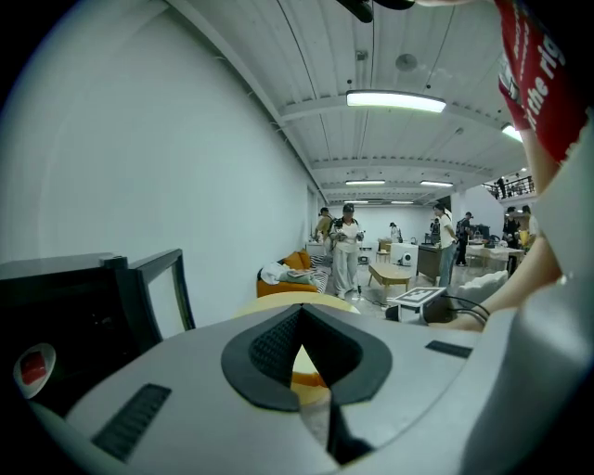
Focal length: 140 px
Q: Calculate the distance from the spot at pixel (251, 234) to the spot at pixel (390, 183). I need it in feet.
A: Roughly 14.8 ft.
Q: What depth would a depth sensor at the camera report for the spot at pixel (207, 211) in feet?
A: Roughly 2.9 ft.
Q: How long would a straight line from the spot at pixel (296, 273) to the spot at pixel (344, 308) be in feet?
A: Roughly 2.8 ft.
Q: What's the camera depth reading for the spot at pixel (296, 273) in feet?
A: Roughly 4.8 ft.
Q: Identify whichever of the spot at pixel (390, 183) and the spot at pixel (251, 234) lies farther from the camera.
A: The spot at pixel (390, 183).
Q: Depth estimate for the spot at pixel (346, 131), please. I need it in feet.
A: Roughly 7.0 ft.
